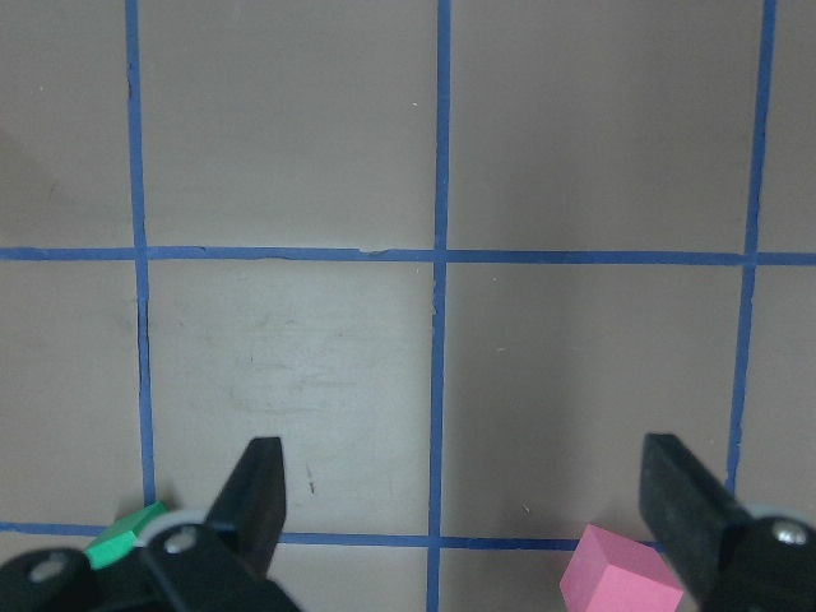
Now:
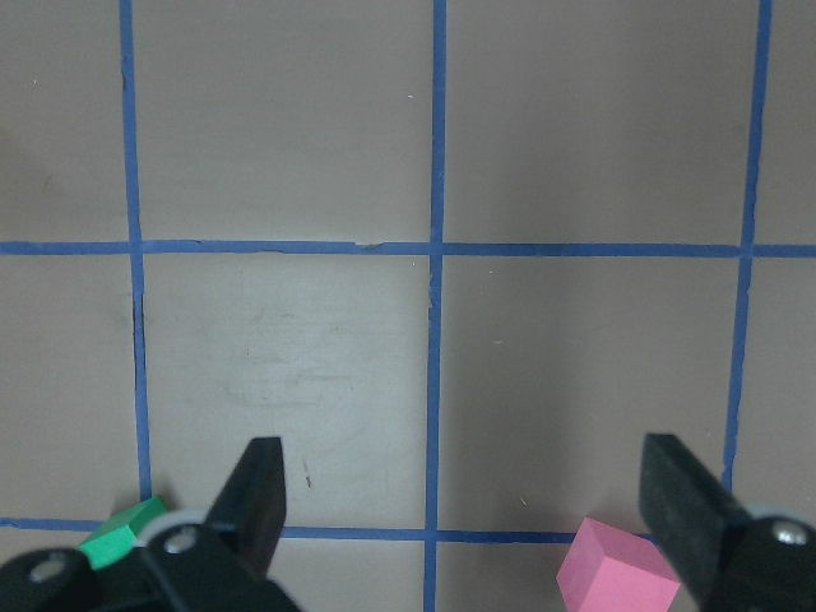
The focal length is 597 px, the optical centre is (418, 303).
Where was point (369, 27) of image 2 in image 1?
[373, 35]
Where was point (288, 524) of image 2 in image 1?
[290, 528]
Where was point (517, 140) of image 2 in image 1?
[520, 148]
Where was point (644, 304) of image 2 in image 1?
[647, 311]
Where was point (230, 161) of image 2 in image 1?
[234, 168]
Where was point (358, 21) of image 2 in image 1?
[363, 29]
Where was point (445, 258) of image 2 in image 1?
[449, 265]
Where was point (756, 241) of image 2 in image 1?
[760, 249]
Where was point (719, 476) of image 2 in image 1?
[722, 480]
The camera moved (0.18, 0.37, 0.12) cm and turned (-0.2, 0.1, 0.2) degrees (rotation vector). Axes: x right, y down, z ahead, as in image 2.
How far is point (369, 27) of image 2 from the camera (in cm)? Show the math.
In image 1: (373, 35)
Lens distortion: small
Corrected for the turn = (373, 35) rotated by (0.2, -0.1, -0.2) degrees = (371, 33)
Disparity in y = 33 − 27 = 6 px, too small to triangulate
Depth ≈ 44.8 cm
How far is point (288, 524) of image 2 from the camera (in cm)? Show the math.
In image 1: (290, 528)
Lens distortion: small
Corrected for the turn = (290, 528) rotated by (0.2, -0.1, -0.2) degrees = (290, 526)
Disparity in x = 290 − 288 = 2 px, too small to triangulate
Depth ≈ 50.1 cm
